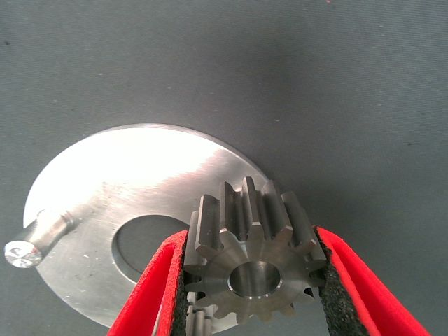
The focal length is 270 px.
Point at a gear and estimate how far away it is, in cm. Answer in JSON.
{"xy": [254, 255], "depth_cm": 7.6}
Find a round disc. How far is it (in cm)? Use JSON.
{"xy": [127, 173], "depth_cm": 12.1}
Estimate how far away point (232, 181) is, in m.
0.124
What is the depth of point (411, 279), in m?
0.156
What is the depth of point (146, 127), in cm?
11.5
